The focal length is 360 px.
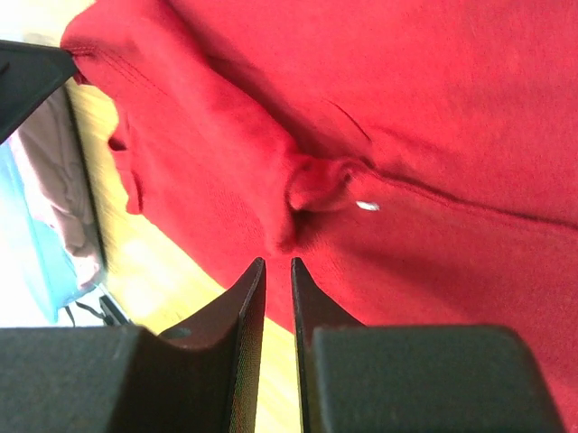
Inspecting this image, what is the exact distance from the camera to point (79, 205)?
42.4 centimetres

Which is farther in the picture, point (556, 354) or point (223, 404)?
point (556, 354)

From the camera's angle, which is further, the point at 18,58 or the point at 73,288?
the point at 73,288

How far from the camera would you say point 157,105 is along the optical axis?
0.206 m

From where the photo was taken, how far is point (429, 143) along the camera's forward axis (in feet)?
0.416

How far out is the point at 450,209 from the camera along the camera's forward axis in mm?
123

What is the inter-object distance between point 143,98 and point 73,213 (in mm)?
282

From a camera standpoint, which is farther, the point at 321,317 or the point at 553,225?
the point at 553,225

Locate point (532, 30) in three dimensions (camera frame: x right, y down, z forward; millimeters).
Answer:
(67, -53, 98)

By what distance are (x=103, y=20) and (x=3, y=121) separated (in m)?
0.080

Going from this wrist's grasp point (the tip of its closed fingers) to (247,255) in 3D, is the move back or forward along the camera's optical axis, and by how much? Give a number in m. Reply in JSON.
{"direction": "forward", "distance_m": 0.064}

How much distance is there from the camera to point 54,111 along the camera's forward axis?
37.7 cm

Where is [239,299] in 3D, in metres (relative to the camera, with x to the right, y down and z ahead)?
(-0.014, 0.022, 0.099)

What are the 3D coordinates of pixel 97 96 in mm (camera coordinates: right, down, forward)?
(-186, -117, 338)

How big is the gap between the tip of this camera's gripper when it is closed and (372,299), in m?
0.049

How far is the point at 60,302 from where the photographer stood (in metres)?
0.457

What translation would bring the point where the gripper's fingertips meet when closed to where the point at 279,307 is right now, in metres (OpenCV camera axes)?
(-0.001, 0.033, 0.060)

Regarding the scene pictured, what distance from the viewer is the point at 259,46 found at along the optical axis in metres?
0.168

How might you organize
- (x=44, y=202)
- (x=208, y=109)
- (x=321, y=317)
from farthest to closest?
1. (x=44, y=202)
2. (x=208, y=109)
3. (x=321, y=317)

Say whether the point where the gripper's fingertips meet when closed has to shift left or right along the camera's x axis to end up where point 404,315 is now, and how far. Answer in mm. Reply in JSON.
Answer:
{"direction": "right", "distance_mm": 56}

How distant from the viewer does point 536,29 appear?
0.319ft

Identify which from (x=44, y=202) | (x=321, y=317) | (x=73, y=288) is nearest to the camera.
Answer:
(x=321, y=317)

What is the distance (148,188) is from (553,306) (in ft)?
0.907

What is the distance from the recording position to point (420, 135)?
129mm

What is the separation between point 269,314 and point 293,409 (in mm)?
90

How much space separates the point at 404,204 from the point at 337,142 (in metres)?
0.041

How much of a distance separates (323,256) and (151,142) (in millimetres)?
163
